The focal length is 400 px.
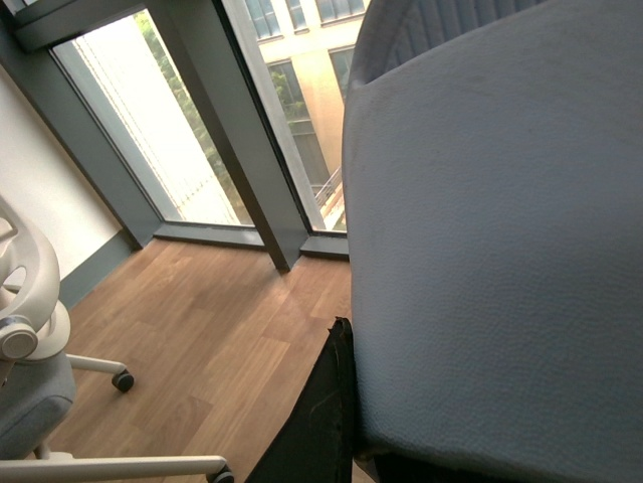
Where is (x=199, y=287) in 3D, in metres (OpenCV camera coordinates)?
(-0.407, 0.135, 1.346)

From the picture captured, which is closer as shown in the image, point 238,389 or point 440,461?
point 440,461

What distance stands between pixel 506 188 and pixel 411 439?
0.04 meters

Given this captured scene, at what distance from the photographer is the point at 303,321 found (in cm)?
105.6

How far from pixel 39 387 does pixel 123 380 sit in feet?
1.72

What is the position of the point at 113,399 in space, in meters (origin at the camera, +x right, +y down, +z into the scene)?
(-0.555, 0.409, 1.063)

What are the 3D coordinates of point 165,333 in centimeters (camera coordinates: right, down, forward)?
(-47.0, 26.2, 120.9)

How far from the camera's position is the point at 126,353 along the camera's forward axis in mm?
1194

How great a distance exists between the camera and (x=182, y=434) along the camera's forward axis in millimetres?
913

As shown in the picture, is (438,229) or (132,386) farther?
(132,386)

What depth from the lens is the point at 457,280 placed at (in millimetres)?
64

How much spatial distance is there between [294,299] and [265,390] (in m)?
0.28

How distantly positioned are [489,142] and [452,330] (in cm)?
3.1

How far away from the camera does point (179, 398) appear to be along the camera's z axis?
0.99 m

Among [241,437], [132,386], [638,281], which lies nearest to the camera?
[638,281]

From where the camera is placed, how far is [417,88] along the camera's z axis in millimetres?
72

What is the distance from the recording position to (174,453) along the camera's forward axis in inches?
34.95

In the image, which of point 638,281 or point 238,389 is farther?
point 238,389

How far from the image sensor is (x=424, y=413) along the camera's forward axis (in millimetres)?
63

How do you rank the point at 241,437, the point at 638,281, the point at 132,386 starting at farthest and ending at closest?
the point at 132,386 > the point at 241,437 > the point at 638,281

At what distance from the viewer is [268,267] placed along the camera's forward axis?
1303 millimetres

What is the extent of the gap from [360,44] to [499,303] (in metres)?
0.06
